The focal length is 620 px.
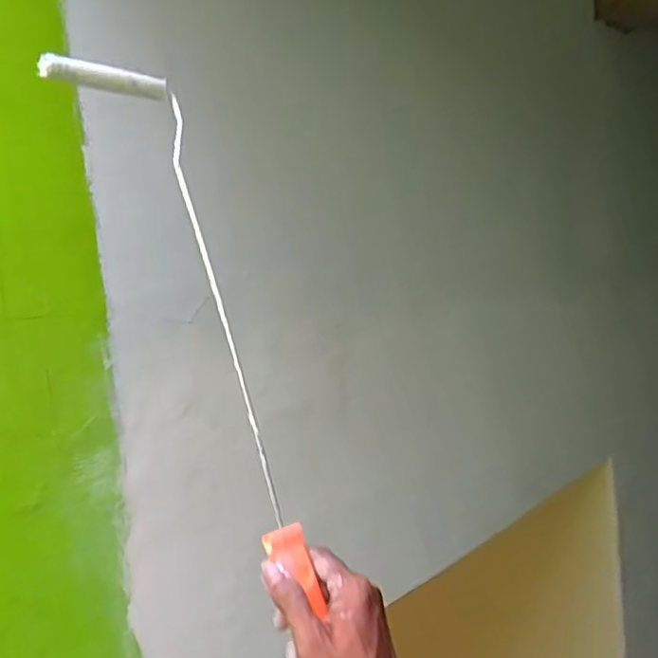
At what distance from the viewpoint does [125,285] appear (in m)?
0.776

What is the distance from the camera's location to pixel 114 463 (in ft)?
2.502

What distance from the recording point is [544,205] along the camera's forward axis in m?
1.573

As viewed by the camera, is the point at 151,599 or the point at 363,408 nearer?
the point at 151,599

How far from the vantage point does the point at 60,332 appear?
2.299 ft

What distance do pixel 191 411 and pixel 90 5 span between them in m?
0.580

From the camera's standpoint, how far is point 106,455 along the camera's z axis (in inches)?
29.68

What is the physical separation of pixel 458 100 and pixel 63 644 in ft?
4.251

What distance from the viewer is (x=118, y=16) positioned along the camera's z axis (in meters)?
0.890

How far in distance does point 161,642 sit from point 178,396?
33.1 centimetres

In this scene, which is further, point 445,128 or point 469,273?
point 469,273

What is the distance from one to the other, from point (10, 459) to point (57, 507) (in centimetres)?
8.3

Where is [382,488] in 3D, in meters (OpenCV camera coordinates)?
(0.108, 0.321, 1.251)

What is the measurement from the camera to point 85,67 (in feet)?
1.852

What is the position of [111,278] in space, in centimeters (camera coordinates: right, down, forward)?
(-26.9, -6.3, 77.0)

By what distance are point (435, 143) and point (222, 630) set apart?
3.992 ft

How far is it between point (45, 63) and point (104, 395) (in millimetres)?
372

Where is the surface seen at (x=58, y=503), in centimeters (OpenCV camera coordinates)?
(-31.4, 20.3, 72.1)

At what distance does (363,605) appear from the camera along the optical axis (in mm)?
449

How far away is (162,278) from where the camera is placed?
30.91 inches

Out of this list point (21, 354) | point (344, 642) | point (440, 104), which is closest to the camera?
point (344, 642)

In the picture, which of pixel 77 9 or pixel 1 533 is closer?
pixel 1 533

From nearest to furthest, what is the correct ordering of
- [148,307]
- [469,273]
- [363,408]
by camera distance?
[148,307]
[363,408]
[469,273]
